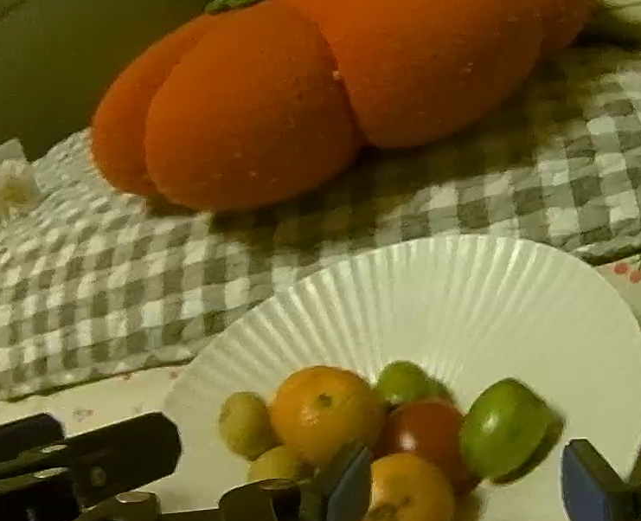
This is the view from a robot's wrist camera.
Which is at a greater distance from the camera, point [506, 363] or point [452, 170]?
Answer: point [452, 170]
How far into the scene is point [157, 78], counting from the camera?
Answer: ~39.0 cm
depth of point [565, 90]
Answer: ~37.1 cm
